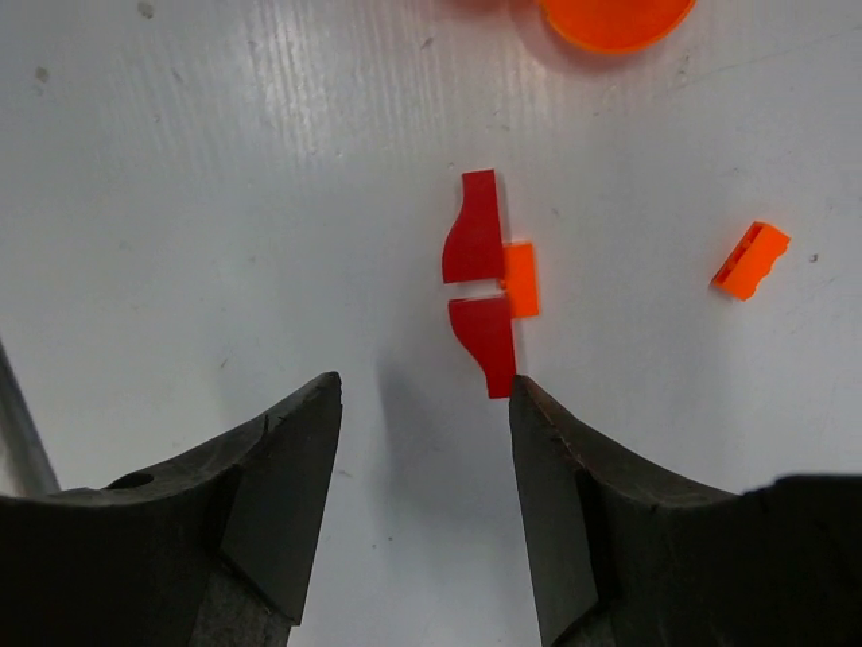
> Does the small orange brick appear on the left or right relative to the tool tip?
Right.
